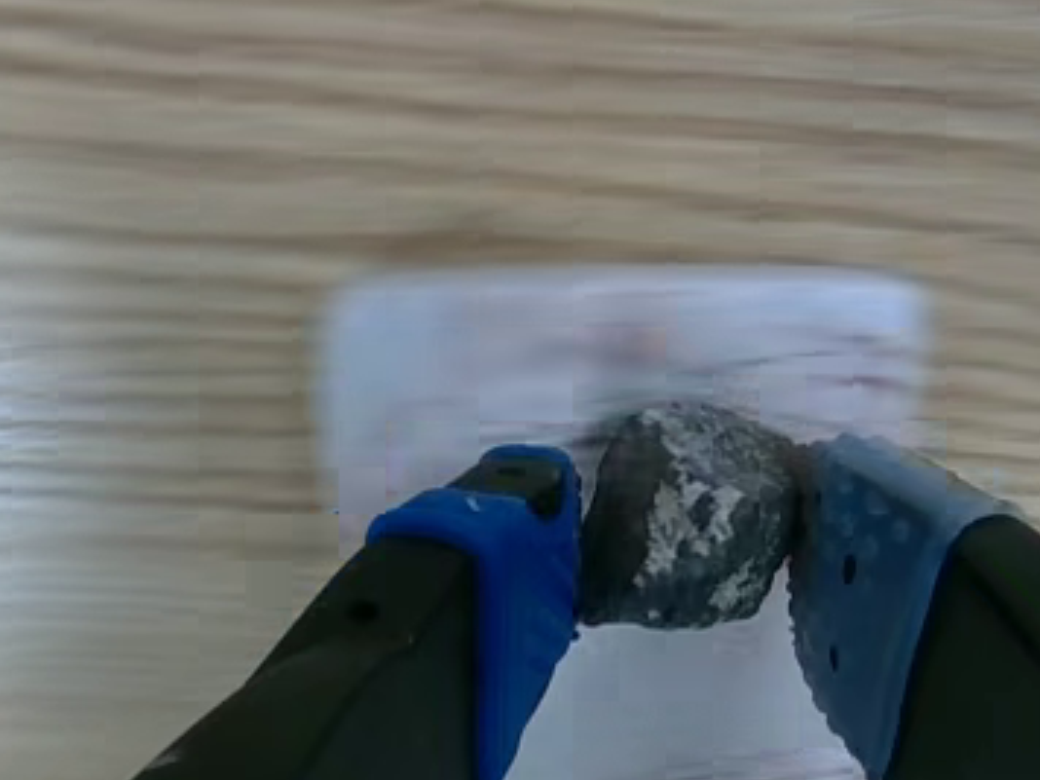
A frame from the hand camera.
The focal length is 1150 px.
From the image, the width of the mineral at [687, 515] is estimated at 0.023 metres.
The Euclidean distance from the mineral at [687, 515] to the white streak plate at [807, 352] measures 0.021 metres.
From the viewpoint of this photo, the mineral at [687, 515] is 0.123 metres away.
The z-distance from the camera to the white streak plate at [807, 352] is 0.116 metres.
